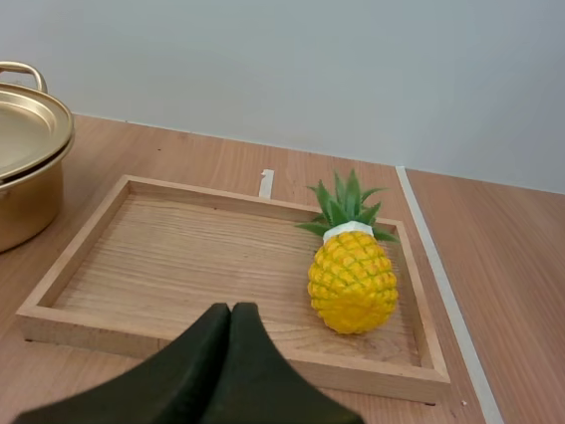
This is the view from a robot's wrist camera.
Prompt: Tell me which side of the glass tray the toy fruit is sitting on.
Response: The right side, but the tray is wooden.

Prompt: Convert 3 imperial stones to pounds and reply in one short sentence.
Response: Three stones is 42 pounds.

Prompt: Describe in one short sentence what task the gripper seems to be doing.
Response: It seems to be picking up a toy pineapple from a tray or placing it there.

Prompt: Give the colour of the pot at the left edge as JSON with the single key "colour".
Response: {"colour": "gold"}

Prompt: Is point (404, 55) more distant from the camera than 100 cm?
Response: Nope

